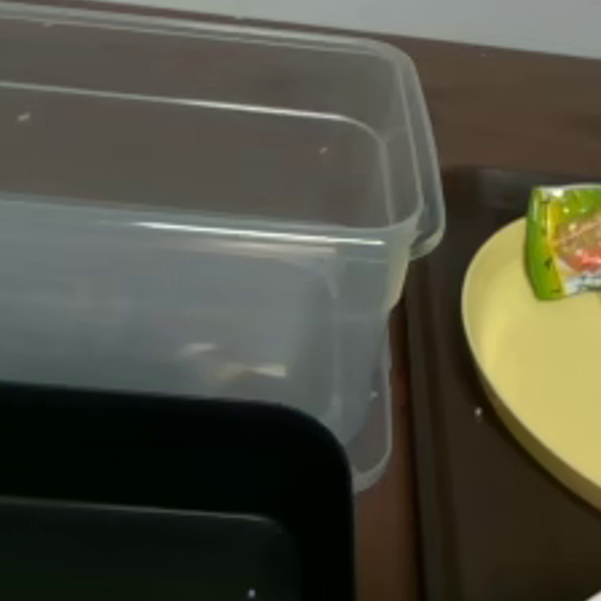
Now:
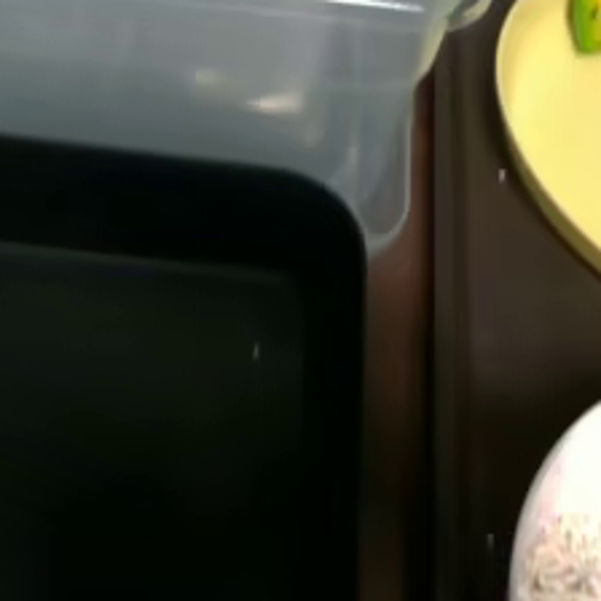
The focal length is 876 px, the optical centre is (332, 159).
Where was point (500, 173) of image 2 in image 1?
[476, 410]
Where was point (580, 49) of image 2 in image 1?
[539, 296]
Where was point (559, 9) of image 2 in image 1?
[516, 262]
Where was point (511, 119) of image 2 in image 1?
[482, 361]
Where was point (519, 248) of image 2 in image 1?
[499, 479]
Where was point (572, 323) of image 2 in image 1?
[559, 549]
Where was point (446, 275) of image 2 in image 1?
[431, 507]
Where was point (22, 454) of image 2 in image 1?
out of view
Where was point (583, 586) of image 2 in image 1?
out of view
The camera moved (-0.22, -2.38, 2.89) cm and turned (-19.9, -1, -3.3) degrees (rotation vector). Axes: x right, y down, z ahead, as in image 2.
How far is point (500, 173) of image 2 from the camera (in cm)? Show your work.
In image 1: (476, 410)
Lens distortion: small
Corrected for the turn = (476, 410) rotated by (19.9, 1, 3.3) degrees = (481, 107)
Shift in y = 107 - 173 = -66 px
Pixels from centre = 107 - 159 = -52 px
Depth = (focal length · move down - pixels from centre · move ahead) / shift = (876 · (-2.38) - (-52) · 2.89) / (-66) = (-2084.88 - (-150.28)) / (-66) = -1934.6 / (-66) = 29.3 cm
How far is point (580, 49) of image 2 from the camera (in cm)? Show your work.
In image 1: (539, 296)
Lens distortion: small
Corrected for the turn = (539, 296) rotated by (19.9, 1, 3.3) degrees = (557, 1)
Shift in y = 1 - 49 = -48 px
Pixels from centre = 1 - 159 = -158 px
Depth = (focal length · move down - pixels from centre · move ahead) / shift = (876 · (-2.38) - (-158) · 2.89) / (-48) = (-2084.88 - (-456.62)) / (-48) = -1628.26 / (-48) = 33.9 cm
